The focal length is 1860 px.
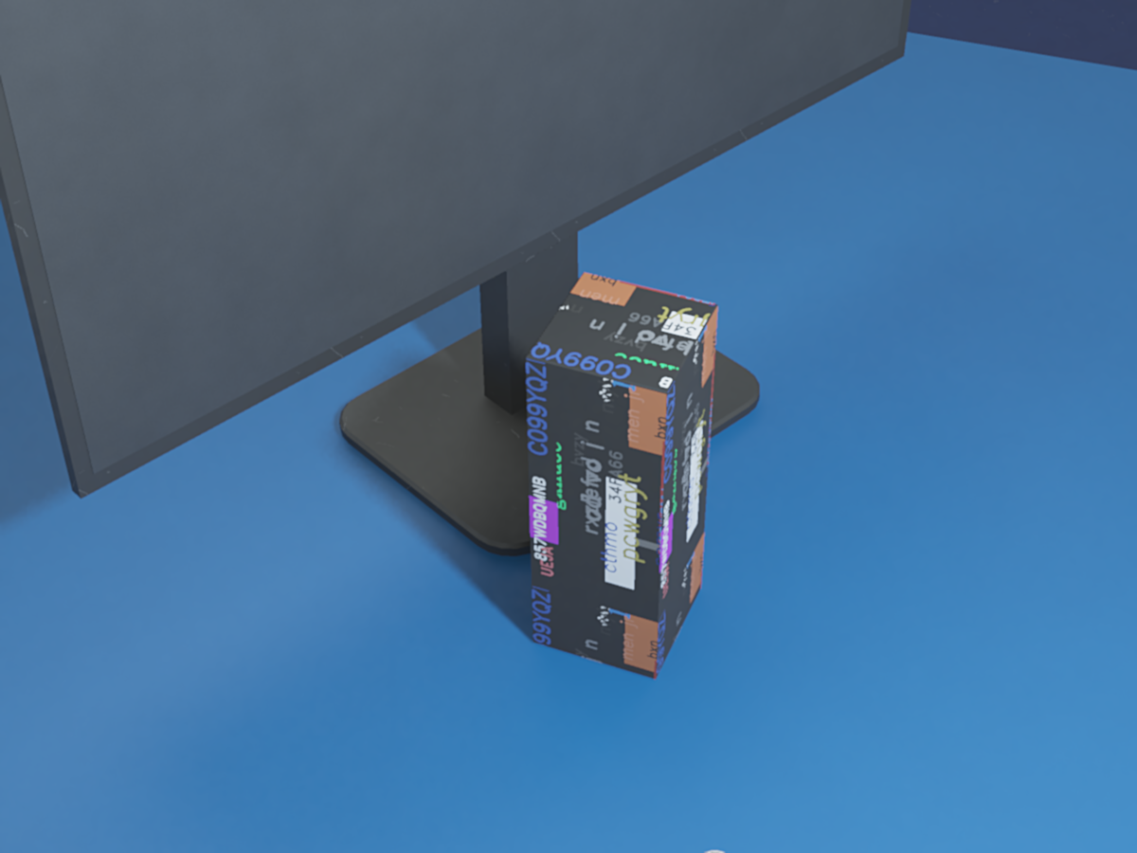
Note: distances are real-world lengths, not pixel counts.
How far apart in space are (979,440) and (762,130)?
23.0cm

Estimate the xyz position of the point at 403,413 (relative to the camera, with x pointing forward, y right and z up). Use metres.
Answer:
(1.121, -0.100, 0.008)

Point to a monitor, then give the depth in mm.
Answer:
[363, 201], 928 mm

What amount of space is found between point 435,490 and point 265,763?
20.4cm

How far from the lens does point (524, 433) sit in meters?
1.106

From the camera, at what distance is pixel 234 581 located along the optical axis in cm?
102.9

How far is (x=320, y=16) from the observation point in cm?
85.0

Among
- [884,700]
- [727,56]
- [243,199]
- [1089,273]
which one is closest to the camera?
[243,199]

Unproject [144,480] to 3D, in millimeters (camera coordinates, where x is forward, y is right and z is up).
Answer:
(1092, -249, -32)

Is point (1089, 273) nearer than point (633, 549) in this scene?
No

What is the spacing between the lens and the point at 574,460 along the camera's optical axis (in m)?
0.894

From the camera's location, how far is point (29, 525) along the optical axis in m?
1.064

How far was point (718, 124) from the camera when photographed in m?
1.103

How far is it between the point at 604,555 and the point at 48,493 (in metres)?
0.357

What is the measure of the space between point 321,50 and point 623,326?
0.190 m

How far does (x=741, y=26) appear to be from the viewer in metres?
1.071

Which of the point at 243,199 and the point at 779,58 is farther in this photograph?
the point at 779,58

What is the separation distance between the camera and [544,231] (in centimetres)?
103.9
